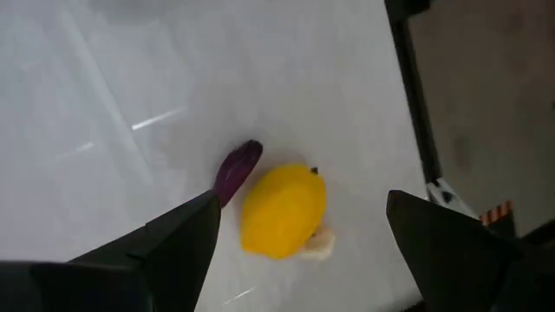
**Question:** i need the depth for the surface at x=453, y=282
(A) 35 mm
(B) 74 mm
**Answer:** (B)

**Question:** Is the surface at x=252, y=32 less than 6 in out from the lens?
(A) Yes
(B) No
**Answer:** (B)

